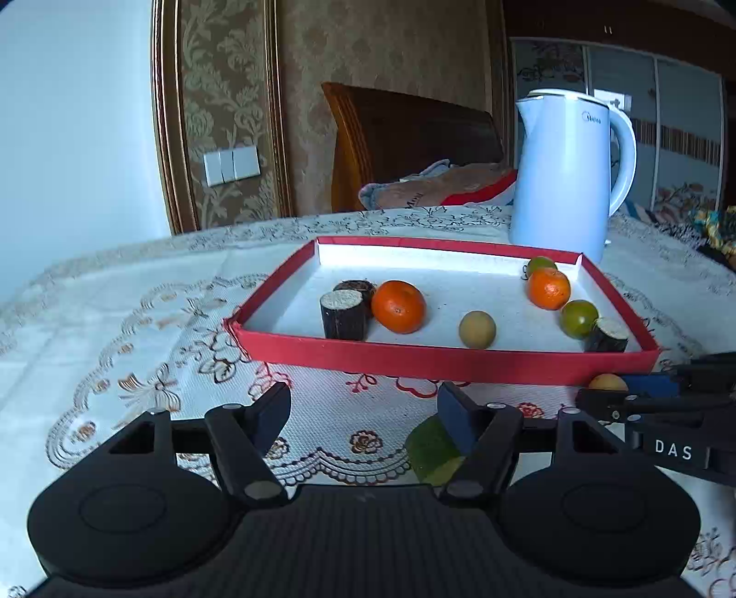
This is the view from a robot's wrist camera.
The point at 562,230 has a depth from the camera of 39.2cm.
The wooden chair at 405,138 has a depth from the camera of 136.8cm.
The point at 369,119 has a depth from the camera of 118.8cm.
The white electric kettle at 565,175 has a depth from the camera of 36.3cm.
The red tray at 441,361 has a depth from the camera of 21.5cm.
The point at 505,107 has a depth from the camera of 263.6cm.
